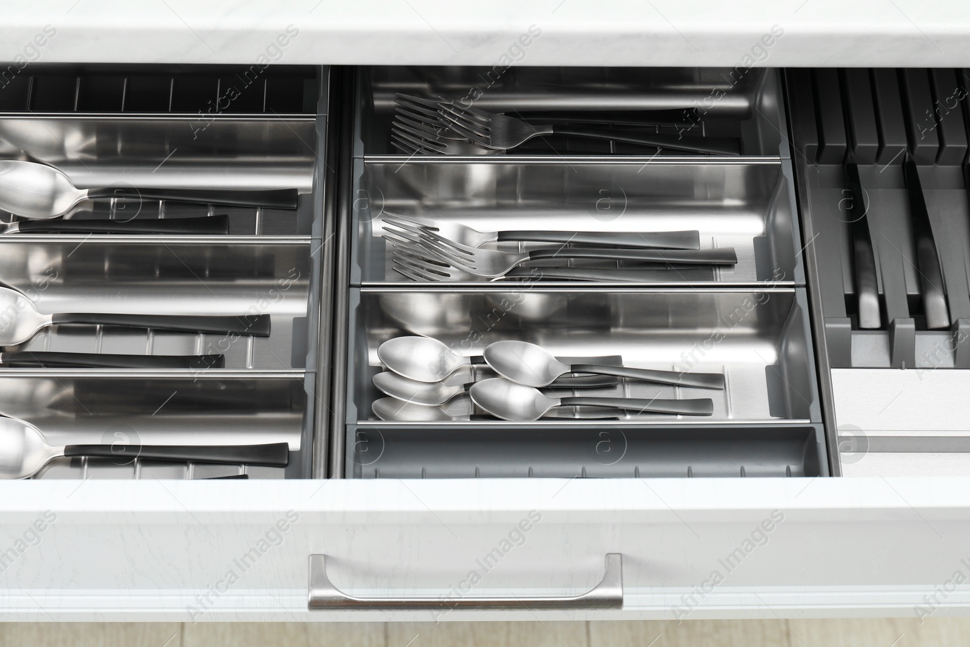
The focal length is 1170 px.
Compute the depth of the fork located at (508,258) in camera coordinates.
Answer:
0.694 m
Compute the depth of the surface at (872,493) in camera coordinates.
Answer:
0.486 m
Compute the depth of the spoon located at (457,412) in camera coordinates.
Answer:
0.661 m
